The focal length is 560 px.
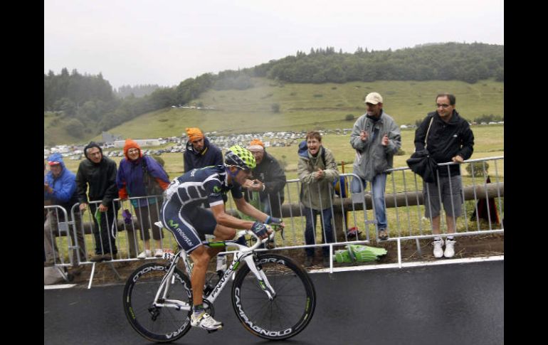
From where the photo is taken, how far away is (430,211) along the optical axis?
7.07 metres

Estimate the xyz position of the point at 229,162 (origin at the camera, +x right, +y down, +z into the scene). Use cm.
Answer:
(-39, -9, 491)

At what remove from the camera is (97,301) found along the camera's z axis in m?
6.87

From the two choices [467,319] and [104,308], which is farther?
[104,308]

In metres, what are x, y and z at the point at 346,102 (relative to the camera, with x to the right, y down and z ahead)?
(1.54, -1.49, 12.02)

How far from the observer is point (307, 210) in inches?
285

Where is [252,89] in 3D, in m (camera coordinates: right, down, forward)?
(-0.47, -1.80, 12.20)

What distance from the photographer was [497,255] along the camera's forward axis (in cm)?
691

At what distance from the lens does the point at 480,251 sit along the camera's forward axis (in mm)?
7090

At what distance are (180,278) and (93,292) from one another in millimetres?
2482

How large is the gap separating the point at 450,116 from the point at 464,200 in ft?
3.55

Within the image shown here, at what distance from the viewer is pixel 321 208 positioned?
707cm

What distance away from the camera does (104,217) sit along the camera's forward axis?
25.3ft

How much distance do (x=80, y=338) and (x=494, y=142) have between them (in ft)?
24.4

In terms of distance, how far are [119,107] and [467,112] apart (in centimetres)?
726

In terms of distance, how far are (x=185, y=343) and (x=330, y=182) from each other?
2801 millimetres

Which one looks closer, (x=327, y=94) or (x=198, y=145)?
(x=198, y=145)

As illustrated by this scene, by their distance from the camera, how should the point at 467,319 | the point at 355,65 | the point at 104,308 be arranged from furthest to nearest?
1. the point at 355,65
2. the point at 104,308
3. the point at 467,319

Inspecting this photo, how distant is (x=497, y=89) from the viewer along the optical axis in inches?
507

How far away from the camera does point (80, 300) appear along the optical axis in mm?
6984

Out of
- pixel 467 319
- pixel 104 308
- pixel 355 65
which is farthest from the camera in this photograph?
pixel 355 65

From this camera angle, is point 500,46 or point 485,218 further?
point 500,46

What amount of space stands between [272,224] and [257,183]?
1.75m
